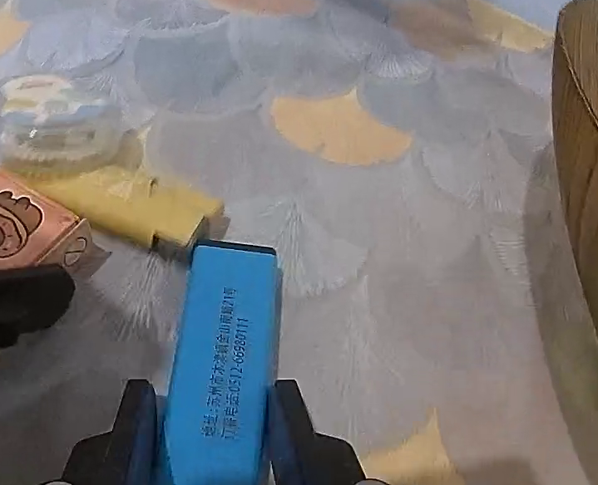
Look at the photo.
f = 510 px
1. I want to know how far the blue oblong box at <229, 334> is from the camera. Answer in a sentence.
The camera is 0.122m from the blue oblong box at <229, 334>.
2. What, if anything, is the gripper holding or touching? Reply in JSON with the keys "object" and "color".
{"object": "oblong box with printed text", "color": "blue"}
3. How much is the distance from the blue oblong box at <229, 334> to the surface at <111, 346>? Tell me briefly.
About 0.034m.
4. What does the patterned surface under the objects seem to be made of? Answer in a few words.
Fabric, or a cloth-like covering
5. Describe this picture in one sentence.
A gripper's dark jaws are around a blue oblong box with Chinese text on it, above a cloth with a scallop pattern where a yellow object, a pink box and a clear round container also lie, with part of a brown wood-grained object at the right edge.
